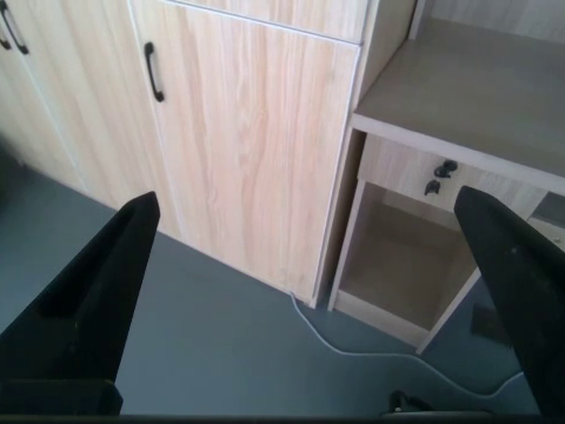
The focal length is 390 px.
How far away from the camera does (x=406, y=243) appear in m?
1.162

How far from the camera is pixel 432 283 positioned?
3.560 feet

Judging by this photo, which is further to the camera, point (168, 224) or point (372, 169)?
point (168, 224)

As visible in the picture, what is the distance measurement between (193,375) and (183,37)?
2.676ft

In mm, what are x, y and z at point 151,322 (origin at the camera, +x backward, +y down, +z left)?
(-1094, 321, 382)

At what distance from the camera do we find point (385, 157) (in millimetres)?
691

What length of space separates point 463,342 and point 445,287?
7.94 inches

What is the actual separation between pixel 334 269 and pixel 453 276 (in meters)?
0.300

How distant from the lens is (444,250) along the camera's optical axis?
1153 mm

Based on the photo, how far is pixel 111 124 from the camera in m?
0.944

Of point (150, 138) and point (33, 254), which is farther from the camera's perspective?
point (33, 254)

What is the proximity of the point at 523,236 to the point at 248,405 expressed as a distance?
0.999m

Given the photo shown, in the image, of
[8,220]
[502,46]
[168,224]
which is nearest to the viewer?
[502,46]

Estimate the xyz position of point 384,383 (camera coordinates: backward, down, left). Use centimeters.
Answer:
(-101.8, 45.7, -27.0)

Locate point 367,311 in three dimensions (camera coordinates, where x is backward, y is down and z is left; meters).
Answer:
(-1.073, 0.279, -0.237)

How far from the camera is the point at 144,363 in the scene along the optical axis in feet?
3.338

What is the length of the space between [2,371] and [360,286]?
3.464 ft

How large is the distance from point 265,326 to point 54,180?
95.2 cm

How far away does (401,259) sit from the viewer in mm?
1128

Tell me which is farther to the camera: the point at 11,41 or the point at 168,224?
the point at 168,224

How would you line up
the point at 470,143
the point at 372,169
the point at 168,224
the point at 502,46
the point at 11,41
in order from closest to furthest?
the point at 470,143, the point at 372,169, the point at 502,46, the point at 11,41, the point at 168,224

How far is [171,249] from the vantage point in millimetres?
1257

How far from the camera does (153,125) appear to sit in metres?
0.877
